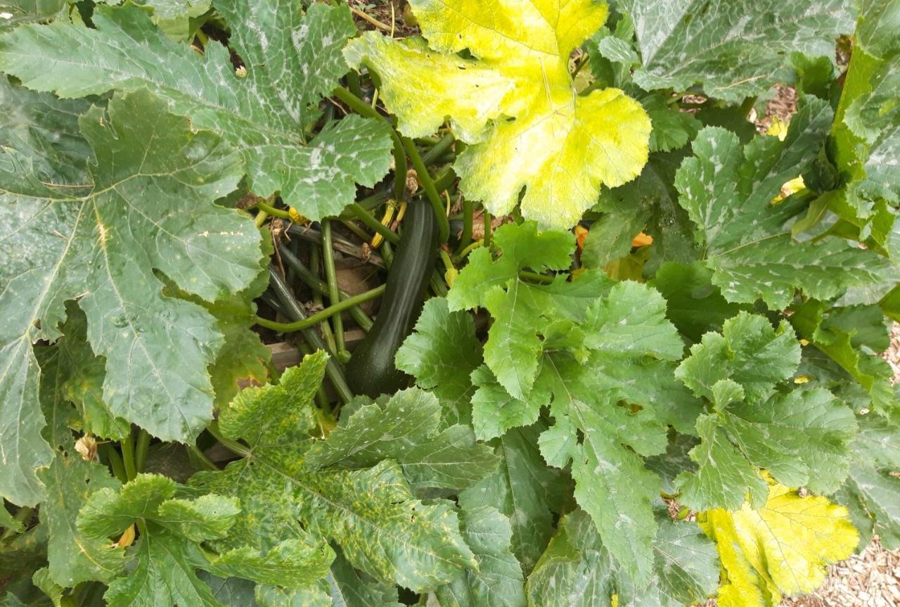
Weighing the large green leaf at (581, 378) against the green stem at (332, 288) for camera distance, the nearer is the large green leaf.
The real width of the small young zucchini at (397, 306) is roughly 4.6 centimetres.
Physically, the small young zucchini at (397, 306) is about 23.3 centimetres in length.
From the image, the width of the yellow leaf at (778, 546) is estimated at 15.7 centimetres.
